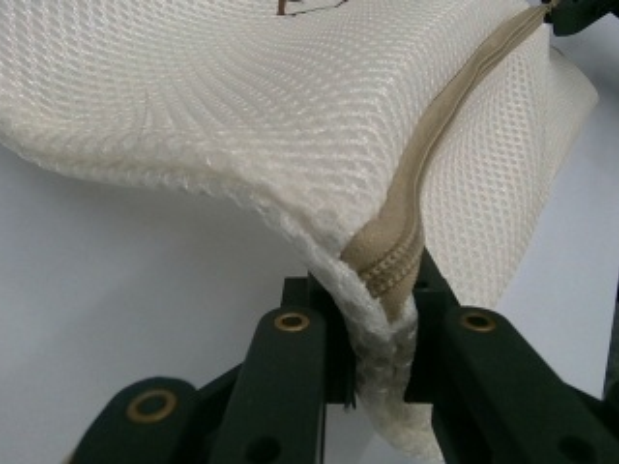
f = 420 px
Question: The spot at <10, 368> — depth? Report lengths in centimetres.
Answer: 9.9cm

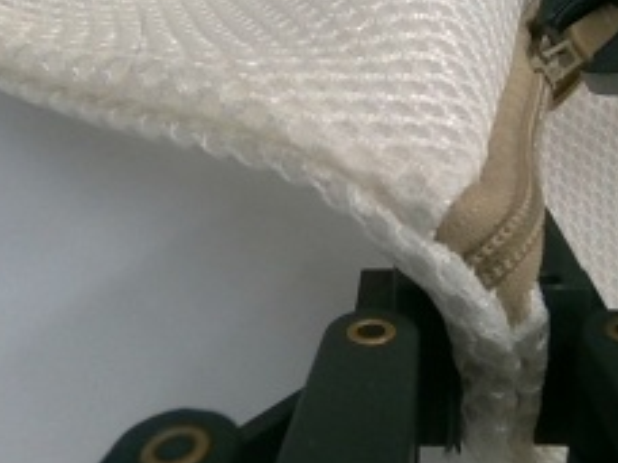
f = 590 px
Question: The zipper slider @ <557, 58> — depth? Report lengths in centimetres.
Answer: 9.8cm

